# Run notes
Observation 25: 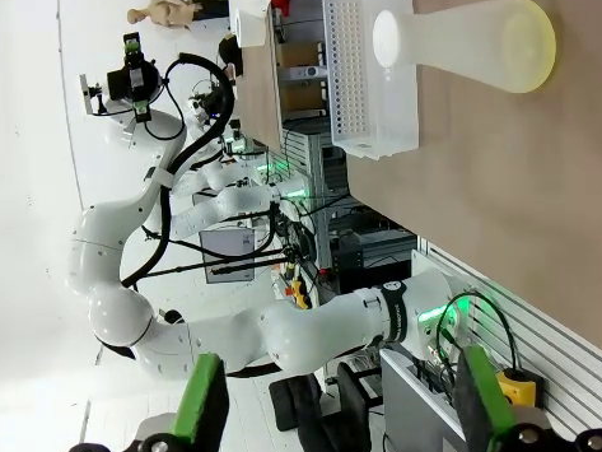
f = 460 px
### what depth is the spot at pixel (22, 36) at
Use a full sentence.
The z-distance from the camera to the spot at pixel (22, 36) is 3.0 m.

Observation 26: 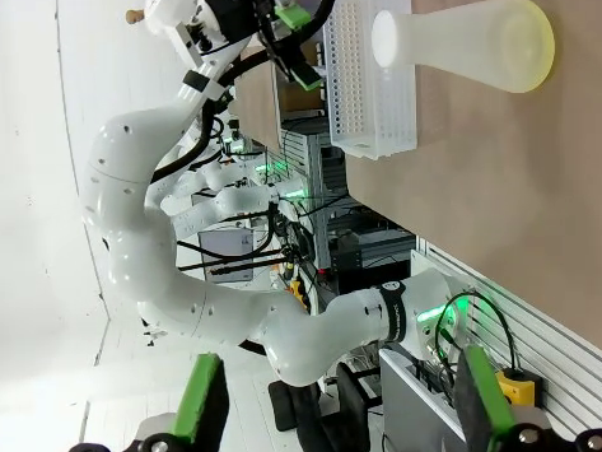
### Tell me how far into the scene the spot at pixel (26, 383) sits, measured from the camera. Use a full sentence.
The z-distance from the camera to the spot at pixel (26, 383) is 3.0 m.

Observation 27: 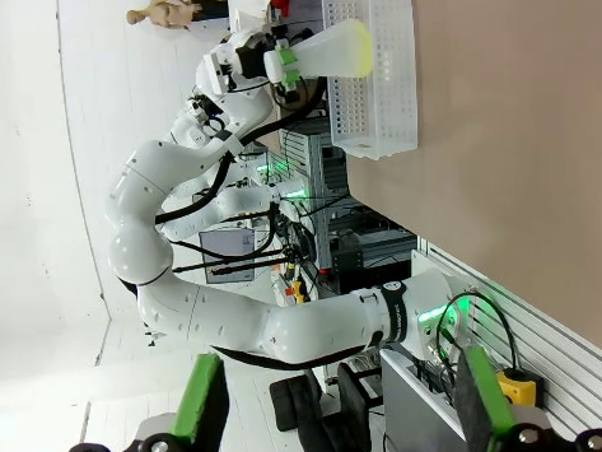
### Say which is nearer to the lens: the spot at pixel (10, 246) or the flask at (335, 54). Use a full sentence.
Of the spot at pixel (10, 246) and the flask at (335, 54), nearest the camera position is the flask at (335, 54).

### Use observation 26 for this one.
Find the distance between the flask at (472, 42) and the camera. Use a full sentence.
The distance between the lens and the flask at (472, 42) is 0.4 m.

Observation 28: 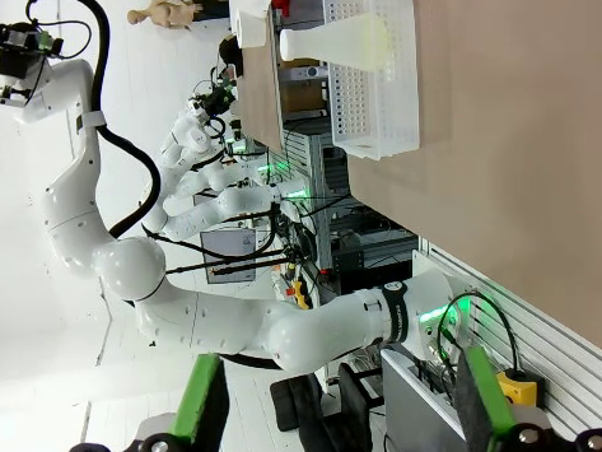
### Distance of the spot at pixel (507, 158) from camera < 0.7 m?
yes

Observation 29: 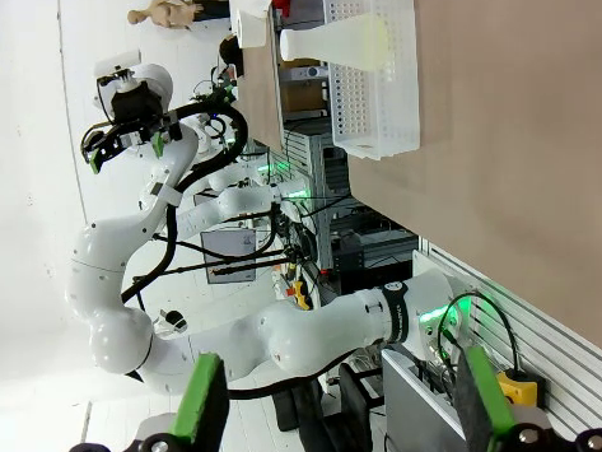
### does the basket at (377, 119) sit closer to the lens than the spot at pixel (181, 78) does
yes

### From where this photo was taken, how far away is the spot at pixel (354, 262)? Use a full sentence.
The spot at pixel (354, 262) appears at a camera distance of 2.2 m.

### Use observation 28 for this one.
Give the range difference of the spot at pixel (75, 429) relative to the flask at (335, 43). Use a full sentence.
Taking the flask at (335, 43) as the reference, the spot at pixel (75, 429) is farther away by 1.9 m.

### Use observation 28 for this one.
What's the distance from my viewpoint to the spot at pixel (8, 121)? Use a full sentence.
Relative to the camera, the spot at pixel (8, 121) sits at a depth of 3.1 m.

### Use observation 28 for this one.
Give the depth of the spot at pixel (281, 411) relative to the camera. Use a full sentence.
The depth of the spot at pixel (281, 411) is 2.6 m.

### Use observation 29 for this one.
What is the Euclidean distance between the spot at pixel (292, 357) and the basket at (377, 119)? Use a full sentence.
The 3D distance between the spot at pixel (292, 357) and the basket at (377, 119) comes to 0.4 m.

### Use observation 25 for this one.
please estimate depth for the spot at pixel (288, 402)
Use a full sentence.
The range from the camera to the spot at pixel (288, 402) is 2.6 m.

